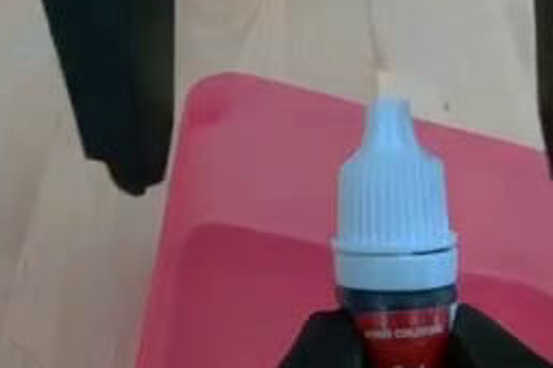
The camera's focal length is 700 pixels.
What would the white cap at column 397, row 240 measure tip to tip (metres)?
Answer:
0.028
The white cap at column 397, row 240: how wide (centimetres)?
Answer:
1.5
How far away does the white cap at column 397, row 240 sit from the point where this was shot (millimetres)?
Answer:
95
